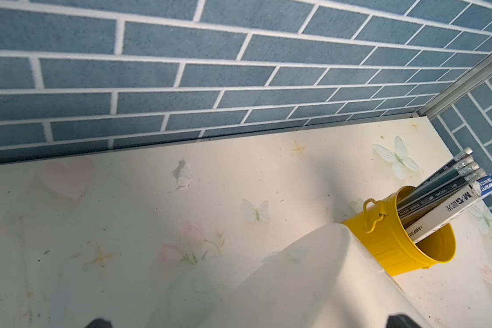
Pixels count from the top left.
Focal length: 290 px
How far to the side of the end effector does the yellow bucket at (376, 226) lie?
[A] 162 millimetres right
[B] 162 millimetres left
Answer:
[A] 162 millimetres right
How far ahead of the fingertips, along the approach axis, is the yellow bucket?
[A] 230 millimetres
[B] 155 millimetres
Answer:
[A] 230 millimetres
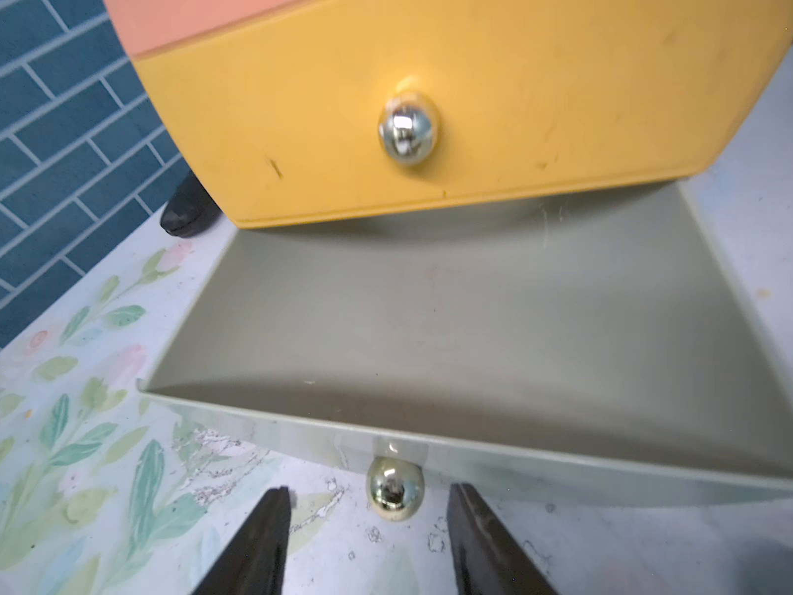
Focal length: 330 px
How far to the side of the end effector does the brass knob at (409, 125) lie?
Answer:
17 millimetres right
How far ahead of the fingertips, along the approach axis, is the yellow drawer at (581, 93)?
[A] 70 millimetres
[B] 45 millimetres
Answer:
[A] 70 millimetres
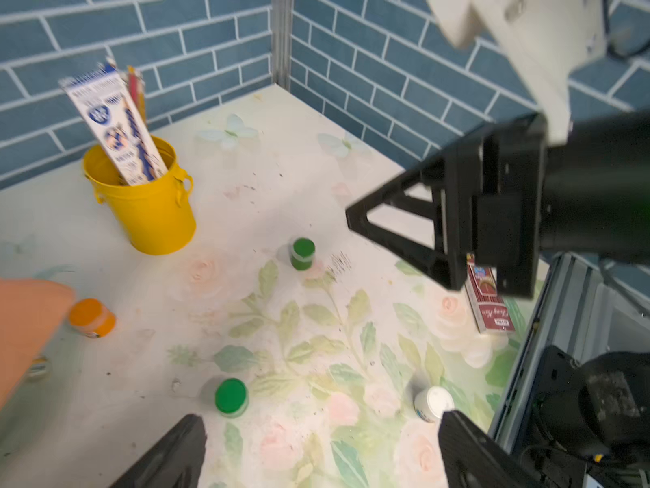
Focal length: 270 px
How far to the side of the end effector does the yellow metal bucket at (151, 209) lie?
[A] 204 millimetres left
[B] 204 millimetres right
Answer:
[A] 204 millimetres left
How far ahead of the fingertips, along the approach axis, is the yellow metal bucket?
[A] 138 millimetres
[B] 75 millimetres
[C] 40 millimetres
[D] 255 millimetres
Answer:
[D] 255 millimetres
